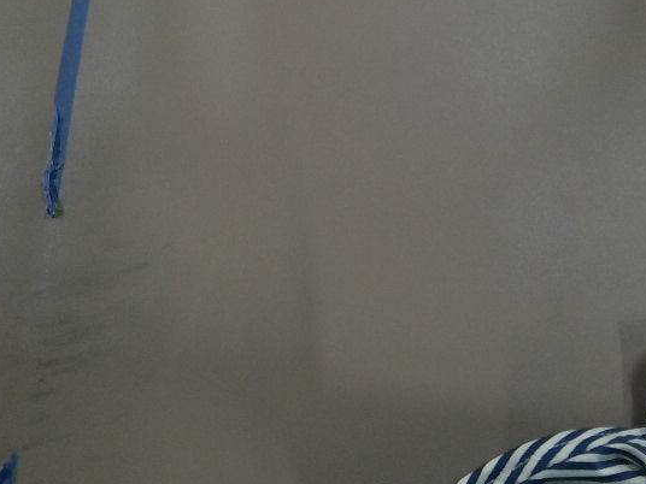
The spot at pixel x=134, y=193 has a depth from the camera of 26.9 cm.
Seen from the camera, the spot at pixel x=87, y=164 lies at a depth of 27.5 cm.
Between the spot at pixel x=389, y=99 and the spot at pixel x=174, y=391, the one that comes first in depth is the spot at pixel x=174, y=391.
